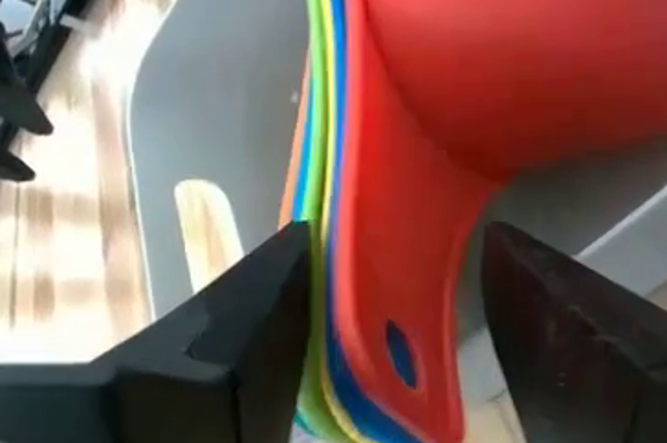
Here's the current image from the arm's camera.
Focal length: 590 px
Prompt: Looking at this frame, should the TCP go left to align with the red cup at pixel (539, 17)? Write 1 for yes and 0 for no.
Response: 0

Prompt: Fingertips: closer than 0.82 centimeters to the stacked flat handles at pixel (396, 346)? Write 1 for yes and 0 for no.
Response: 0

